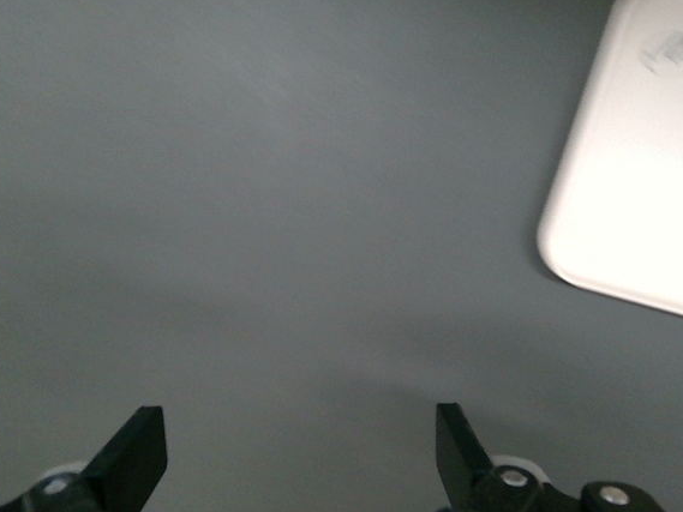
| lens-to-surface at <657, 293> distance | 344 millimeters |
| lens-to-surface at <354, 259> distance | 373 millimeters |
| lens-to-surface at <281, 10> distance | 354 millimeters |
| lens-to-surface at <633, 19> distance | 323 millimeters |
